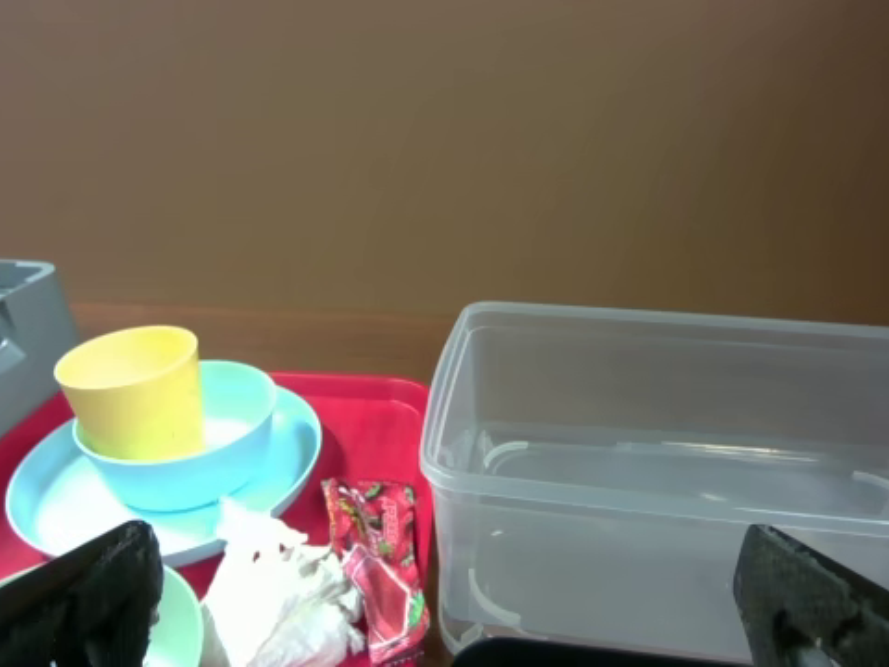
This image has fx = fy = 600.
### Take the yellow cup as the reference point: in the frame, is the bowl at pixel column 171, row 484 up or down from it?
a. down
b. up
a.

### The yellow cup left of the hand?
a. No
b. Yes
b.

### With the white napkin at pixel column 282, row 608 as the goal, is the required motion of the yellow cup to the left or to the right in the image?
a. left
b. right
b.

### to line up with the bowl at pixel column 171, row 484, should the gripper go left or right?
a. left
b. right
a.

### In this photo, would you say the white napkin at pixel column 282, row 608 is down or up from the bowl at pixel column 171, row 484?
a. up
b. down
b.

